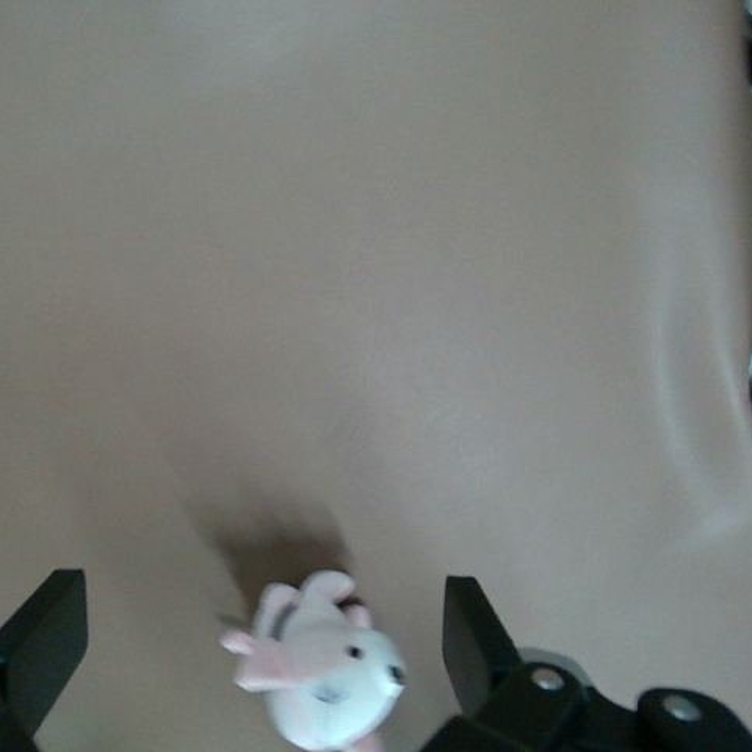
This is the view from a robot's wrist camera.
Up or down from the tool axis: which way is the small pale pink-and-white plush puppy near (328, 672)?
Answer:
For pointing at the small pale pink-and-white plush puppy near (328, 672), the required vertical shift in the tool frame is down.
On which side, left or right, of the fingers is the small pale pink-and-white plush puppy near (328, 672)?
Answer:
Should be right.
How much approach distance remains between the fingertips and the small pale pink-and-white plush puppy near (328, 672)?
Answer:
The small pale pink-and-white plush puppy near (328, 672) is 11.9 in ahead.
